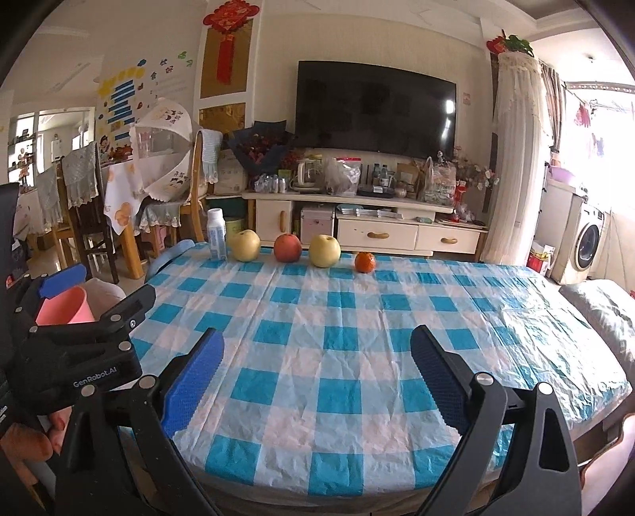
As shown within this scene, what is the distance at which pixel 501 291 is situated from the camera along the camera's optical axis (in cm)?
51.9

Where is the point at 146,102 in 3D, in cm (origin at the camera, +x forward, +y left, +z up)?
(147.2, 161.4, 150.2)

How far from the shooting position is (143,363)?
11.06 inches

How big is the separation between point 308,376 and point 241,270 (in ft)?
1.137

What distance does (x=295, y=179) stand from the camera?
1.609m

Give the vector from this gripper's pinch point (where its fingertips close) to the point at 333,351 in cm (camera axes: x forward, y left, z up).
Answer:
(22.5, -2.1, -9.8)

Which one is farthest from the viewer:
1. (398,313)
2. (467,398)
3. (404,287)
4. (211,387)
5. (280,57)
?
(280,57)

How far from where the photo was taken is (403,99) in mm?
1411

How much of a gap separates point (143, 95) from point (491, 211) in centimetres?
325.6

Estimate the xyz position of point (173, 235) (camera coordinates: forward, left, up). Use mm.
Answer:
(1792, 1232, 227)

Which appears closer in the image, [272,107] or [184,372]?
[184,372]

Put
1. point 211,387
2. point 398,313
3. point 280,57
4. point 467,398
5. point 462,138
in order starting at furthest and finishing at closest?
1. point 462,138
2. point 280,57
3. point 398,313
4. point 211,387
5. point 467,398

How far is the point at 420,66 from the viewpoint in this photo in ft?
4.262

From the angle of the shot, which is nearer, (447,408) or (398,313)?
(447,408)

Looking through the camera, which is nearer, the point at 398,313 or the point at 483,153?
the point at 398,313

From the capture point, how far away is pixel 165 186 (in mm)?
1240

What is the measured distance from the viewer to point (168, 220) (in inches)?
55.81

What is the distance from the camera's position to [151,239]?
1531mm

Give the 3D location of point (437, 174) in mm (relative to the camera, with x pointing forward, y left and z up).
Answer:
(1452, -805, 603)

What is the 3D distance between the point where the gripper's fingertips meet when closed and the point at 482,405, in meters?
0.091

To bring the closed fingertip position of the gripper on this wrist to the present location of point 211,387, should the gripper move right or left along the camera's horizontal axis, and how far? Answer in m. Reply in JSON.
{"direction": "left", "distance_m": 0.144}

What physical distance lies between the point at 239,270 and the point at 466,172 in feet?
5.921

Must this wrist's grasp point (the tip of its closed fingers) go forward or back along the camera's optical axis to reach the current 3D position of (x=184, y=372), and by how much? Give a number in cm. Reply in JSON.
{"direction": "back", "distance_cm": 5.5}

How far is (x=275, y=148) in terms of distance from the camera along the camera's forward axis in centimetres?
145.5

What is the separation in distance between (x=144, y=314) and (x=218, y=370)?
0.215 metres

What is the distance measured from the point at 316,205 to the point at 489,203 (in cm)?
142.8

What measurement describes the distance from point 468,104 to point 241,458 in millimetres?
2303
